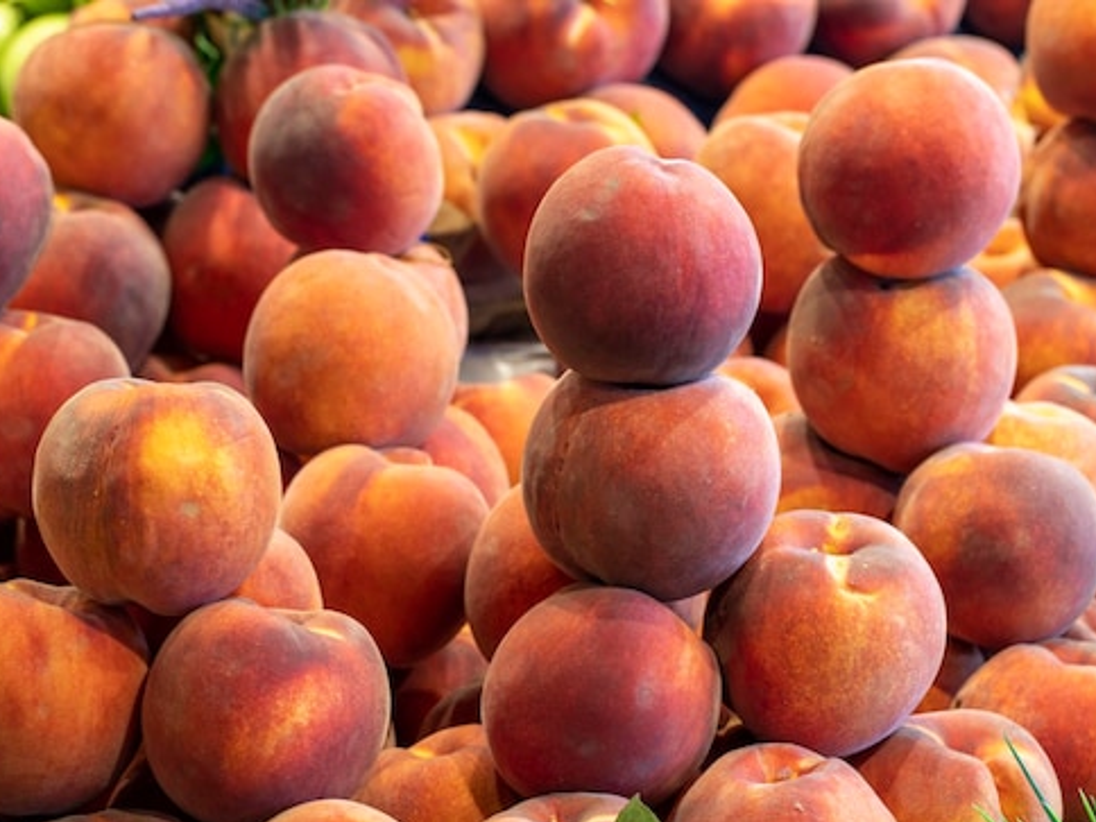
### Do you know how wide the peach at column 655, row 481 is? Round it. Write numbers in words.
three inches

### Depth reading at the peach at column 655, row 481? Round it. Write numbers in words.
thirty-one inches

